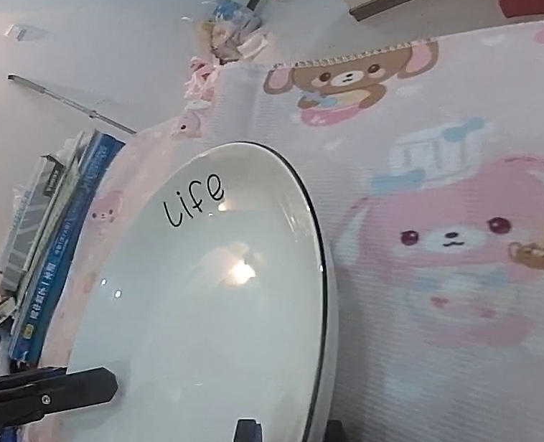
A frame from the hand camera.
Measured from the camera, the spot at pixel [122, 247] is 23.1 cm away.
The camera sees the spot at pixel [76, 295] at a depth of 40.9 cm.
The depth at the spot at pixel [253, 180] is 17.5 cm.
The depth at the spot at pixel [222, 186] is 19.2 cm.
The camera sees the spot at pixel [60, 321] at a depth of 42.5 cm.
